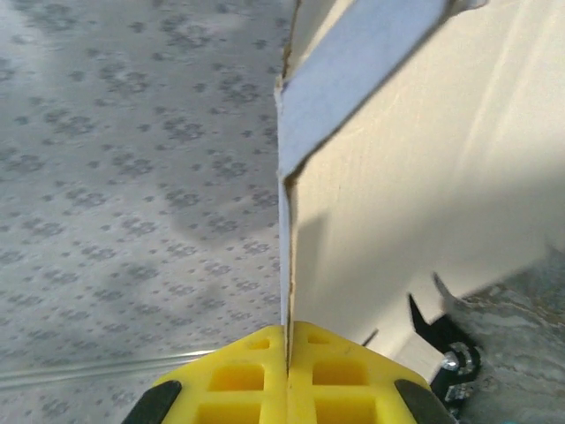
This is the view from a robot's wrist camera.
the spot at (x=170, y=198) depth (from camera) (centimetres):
51.3
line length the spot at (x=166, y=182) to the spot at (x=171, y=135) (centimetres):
7.7
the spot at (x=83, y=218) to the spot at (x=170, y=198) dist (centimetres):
12.9
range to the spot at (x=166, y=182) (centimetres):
49.2
